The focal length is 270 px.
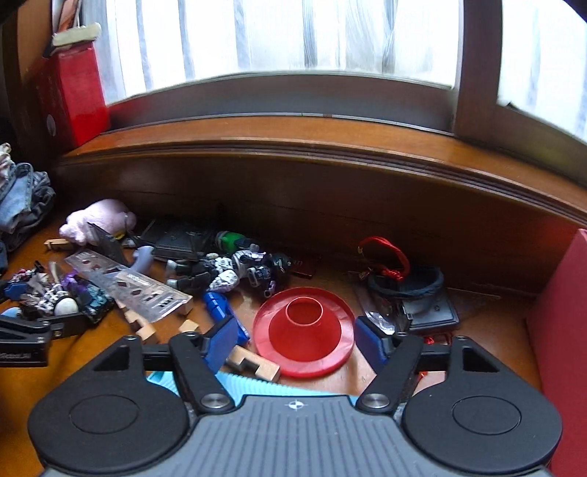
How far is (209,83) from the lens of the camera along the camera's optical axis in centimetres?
31.2

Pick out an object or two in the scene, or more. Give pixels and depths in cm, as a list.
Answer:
- red cone-shaped disc [304,330]: 16.6 cm

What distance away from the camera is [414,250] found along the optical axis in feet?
0.675

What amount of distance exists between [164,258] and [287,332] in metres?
0.129

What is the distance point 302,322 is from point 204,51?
19.08 inches

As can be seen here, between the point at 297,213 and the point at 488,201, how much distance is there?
152 mm

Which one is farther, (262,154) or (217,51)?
(217,51)

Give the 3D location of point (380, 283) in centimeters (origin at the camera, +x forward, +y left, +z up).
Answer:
(19.7, -6.2, -2.1)

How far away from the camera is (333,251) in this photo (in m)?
0.235

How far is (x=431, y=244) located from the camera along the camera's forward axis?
7.76 inches

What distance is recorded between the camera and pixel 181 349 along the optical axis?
0.264 feet

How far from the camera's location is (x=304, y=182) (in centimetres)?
20.4

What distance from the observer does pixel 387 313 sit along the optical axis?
18.8 cm

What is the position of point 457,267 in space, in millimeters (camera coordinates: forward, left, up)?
(200, -133, -10)

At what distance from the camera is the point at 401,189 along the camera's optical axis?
18.1 cm

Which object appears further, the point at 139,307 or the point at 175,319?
the point at 175,319

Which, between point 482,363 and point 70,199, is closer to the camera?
point 482,363

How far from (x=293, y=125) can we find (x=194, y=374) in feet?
0.757
